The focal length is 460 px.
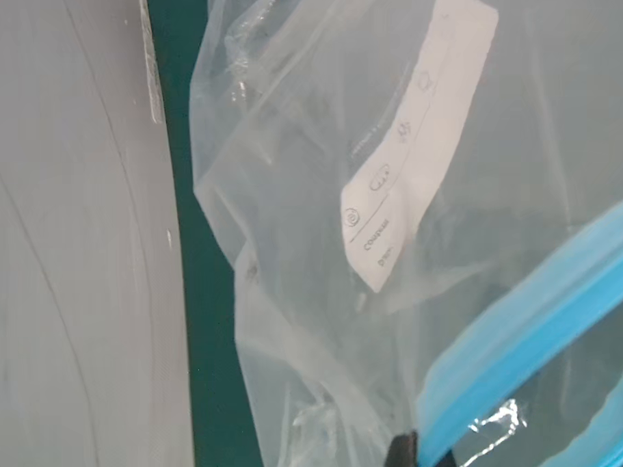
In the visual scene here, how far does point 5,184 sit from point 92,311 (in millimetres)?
106

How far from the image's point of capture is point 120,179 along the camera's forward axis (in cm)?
46.2

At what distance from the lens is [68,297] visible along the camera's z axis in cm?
41.4

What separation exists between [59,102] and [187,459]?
299mm

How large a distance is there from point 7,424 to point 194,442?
0.123 meters

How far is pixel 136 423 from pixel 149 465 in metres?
0.035

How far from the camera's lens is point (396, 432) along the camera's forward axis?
29.9cm

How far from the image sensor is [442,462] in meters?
0.083

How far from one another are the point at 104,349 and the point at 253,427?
0.135 meters

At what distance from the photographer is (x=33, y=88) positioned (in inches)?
16.55

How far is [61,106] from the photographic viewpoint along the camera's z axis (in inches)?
17.14

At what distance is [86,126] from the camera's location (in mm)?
449

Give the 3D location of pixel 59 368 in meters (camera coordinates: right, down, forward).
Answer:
(-0.175, 0.091, 0.401)

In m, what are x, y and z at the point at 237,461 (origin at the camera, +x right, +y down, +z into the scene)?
(-0.051, 0.167, 0.396)

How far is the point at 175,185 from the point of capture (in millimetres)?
450

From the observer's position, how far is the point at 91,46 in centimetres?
46.2

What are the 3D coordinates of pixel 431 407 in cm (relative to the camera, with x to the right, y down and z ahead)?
(2.5, 3.3, 9.1)

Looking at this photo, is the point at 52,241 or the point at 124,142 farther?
the point at 124,142

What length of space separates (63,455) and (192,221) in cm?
17.9
